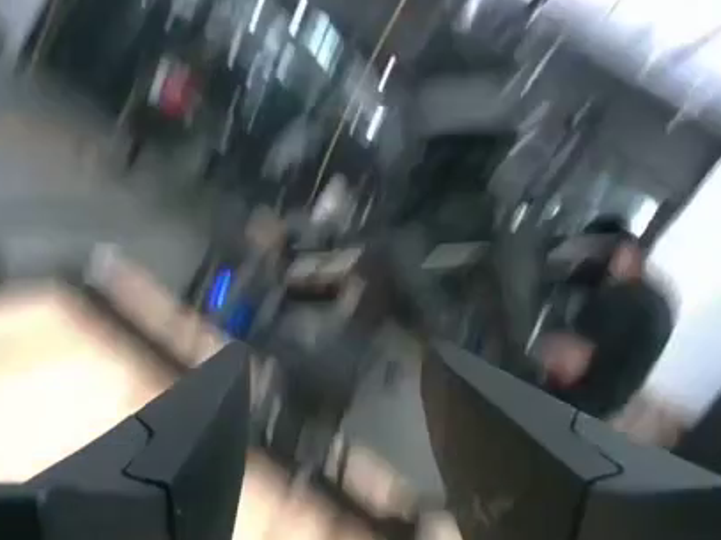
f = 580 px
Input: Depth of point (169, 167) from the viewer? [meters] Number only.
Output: 4.661
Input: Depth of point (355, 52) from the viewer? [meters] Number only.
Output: 4.469
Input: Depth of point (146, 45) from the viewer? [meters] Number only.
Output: 4.467
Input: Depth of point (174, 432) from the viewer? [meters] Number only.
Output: 0.067
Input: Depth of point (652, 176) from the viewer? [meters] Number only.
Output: 3.979
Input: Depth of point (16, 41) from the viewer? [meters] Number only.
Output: 4.307
